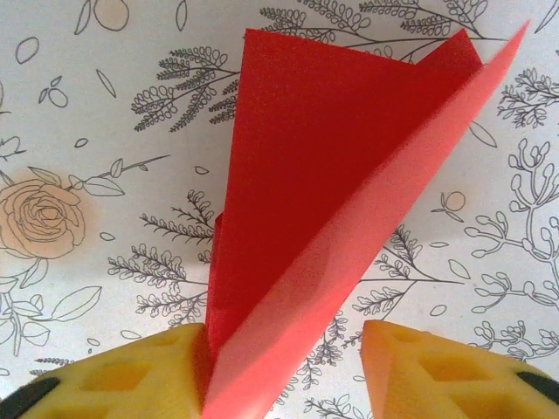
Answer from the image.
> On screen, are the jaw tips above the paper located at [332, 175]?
Nope
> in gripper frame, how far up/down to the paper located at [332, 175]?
Up: 3.9 cm
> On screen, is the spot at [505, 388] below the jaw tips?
Yep
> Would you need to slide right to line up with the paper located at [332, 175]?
Yep
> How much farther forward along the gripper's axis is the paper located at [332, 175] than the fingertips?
Approximately 2.4 cm
